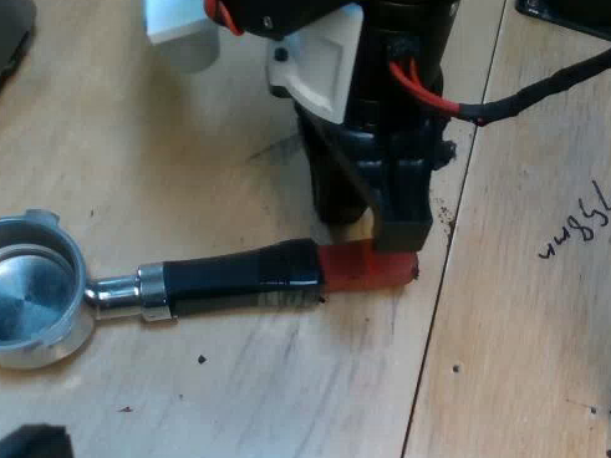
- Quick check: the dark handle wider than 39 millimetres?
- No
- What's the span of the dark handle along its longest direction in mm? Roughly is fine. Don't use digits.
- Seventy millimetres
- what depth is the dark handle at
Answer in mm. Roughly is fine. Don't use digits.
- Three hundred forty-five millimetres
